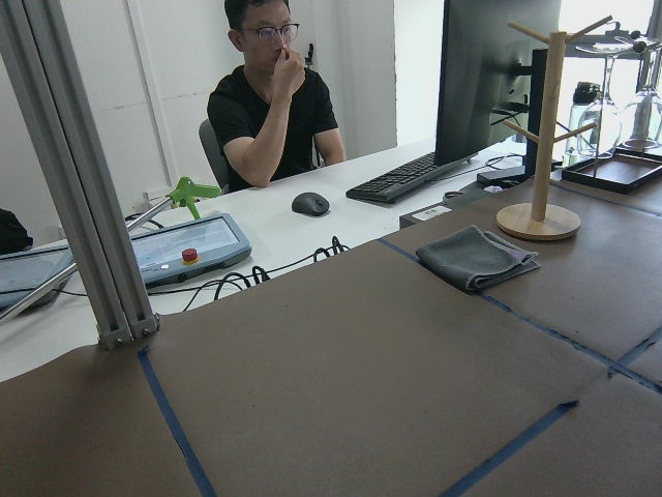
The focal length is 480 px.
Depth of the surface at (230, 297) from the viewer, in inches? Just the number.

26.6

Depth of the surface at (574, 357) from the viewer, in inches? Just the number.

20.2

Depth of the surface at (608, 390) from the viewer, in inches? Just the number.

18.4

Depth of the surface at (47, 413) from the viewer, in inches? Just the number.

19.6

Depth of the surface at (318, 95) from the viewer, in inches? Just the number.

62.2

Depth of the surface at (164, 212) from the viewer, in inches? Just the number.

47.8

So how far away from us is the surface at (447, 203) in this picture, in inches? Just the number.

39.7

